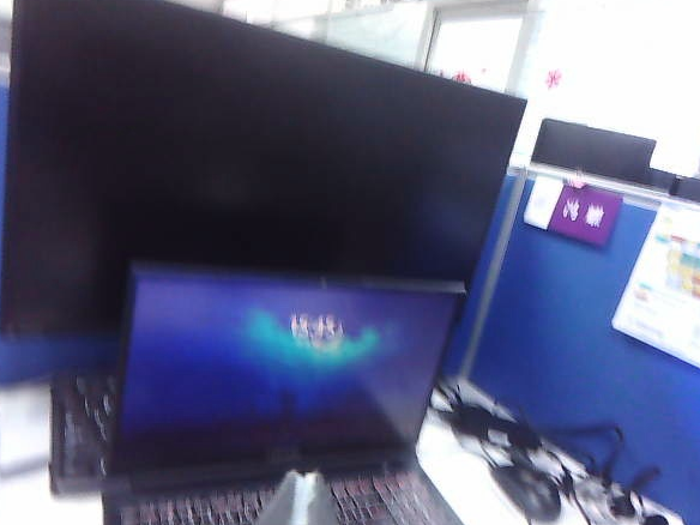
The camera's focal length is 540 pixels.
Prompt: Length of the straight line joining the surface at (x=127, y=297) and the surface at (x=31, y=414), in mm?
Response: 291

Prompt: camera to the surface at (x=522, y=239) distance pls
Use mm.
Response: 1042

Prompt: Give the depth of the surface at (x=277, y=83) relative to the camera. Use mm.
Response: 584

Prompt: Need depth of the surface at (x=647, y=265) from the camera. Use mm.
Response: 830

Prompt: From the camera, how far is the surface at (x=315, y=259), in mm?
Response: 690

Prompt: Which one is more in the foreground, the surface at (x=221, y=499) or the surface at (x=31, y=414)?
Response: surface at (x=221, y=499)

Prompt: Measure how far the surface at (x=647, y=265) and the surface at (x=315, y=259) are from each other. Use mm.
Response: 518

